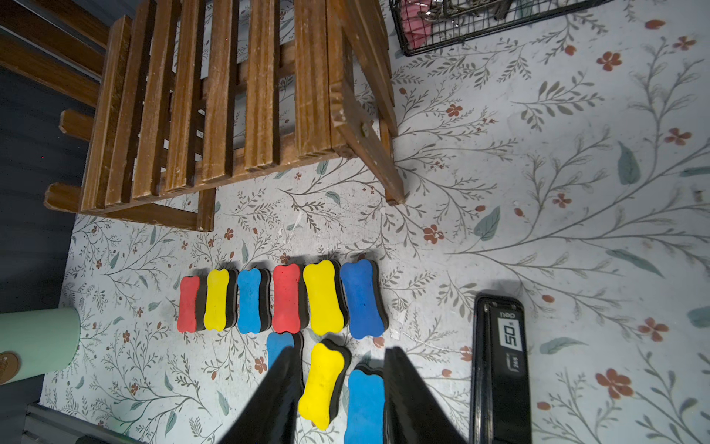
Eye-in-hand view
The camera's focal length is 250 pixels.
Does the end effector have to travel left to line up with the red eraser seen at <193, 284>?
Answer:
Yes
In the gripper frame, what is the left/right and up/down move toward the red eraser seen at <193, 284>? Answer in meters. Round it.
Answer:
0.21m left, 0.15m down
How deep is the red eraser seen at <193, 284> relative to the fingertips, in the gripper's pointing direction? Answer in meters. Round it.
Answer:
0.21m
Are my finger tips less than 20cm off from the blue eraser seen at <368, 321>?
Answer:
Yes
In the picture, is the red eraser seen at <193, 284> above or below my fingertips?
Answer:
Above
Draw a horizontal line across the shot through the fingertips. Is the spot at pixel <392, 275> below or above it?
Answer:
Above
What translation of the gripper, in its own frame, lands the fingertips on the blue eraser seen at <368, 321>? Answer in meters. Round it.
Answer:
0.02m right, 0.11m down, 0.12m forward
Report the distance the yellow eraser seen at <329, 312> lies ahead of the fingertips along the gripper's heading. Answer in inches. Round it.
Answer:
5in
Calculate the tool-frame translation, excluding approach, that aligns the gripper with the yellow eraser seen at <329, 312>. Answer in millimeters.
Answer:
17mm left, 115mm down
